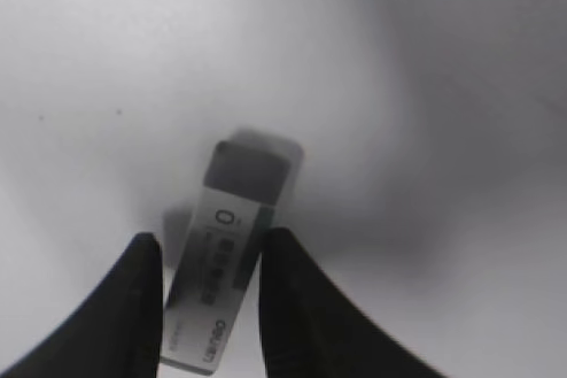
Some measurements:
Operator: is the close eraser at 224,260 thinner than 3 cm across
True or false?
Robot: true
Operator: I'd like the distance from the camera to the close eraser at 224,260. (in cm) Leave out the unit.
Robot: 11.5
